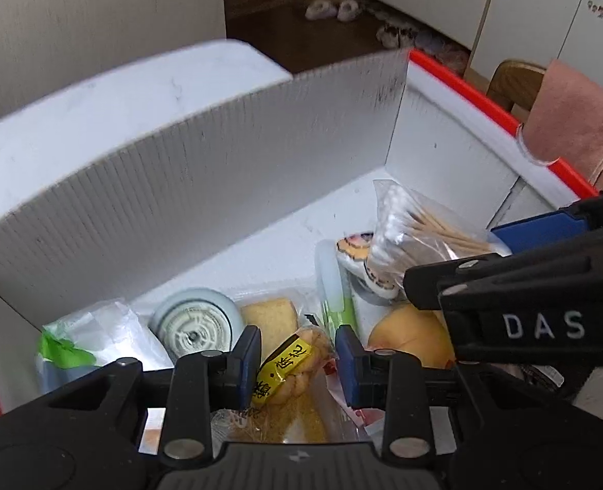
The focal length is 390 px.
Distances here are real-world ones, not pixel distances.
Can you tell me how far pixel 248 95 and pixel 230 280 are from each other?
0.12 m

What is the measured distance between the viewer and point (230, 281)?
23.9 cm

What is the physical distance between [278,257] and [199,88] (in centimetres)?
21.7

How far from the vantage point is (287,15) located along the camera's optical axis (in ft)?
6.89

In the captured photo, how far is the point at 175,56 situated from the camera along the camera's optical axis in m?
0.40

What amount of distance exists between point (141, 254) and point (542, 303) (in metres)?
0.20

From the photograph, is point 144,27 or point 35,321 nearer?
point 35,321

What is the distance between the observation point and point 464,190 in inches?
9.34

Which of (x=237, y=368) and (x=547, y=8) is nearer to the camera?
(x=237, y=368)

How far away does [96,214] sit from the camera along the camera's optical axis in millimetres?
165

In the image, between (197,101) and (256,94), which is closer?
(256,94)

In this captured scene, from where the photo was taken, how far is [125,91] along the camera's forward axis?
0.35m

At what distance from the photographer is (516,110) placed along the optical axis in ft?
1.52

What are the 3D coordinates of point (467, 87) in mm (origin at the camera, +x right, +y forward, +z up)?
(96, 194, 91)

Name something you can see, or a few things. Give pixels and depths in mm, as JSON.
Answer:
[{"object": "white table", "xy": [60, 117], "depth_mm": 334}, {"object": "round grey wheel-like disc", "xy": [195, 324], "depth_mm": 176}, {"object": "pale yellow sponge-like block", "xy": [270, 320], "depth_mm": 201}, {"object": "yellow label", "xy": [286, 366], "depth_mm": 135}]

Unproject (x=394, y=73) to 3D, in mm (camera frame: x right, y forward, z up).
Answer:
(59, 223, 109)

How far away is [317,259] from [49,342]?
6.41 inches

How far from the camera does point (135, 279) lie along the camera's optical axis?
214mm
